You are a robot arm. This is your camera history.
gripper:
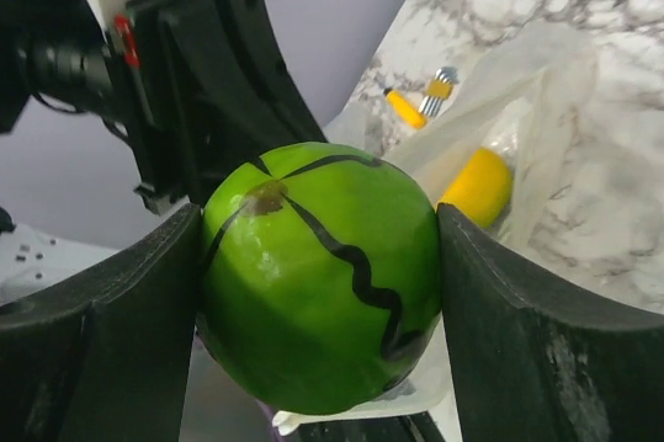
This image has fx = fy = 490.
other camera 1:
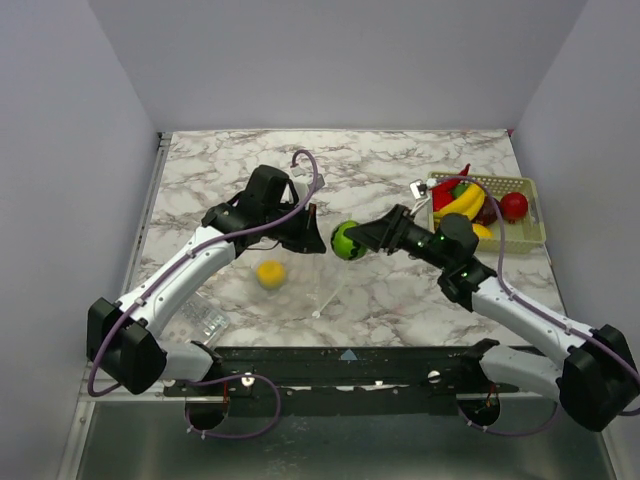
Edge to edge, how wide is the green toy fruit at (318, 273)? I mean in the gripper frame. around 6 centimetres
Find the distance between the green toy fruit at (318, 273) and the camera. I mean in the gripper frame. around 11 centimetres
